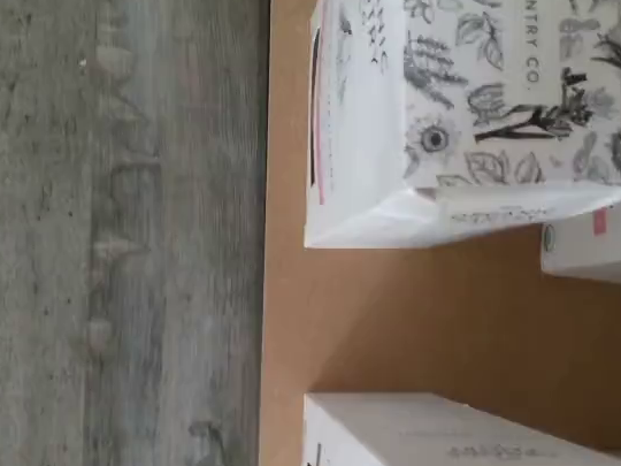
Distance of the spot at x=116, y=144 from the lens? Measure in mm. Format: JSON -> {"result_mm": 406}
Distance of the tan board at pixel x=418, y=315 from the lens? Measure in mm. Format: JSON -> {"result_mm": 351}
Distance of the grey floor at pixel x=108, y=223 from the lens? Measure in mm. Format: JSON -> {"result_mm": 400}
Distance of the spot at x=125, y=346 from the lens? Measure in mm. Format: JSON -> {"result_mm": 395}
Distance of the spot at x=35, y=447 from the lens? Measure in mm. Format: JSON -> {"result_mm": 381}
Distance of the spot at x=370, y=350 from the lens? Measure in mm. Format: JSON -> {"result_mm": 346}
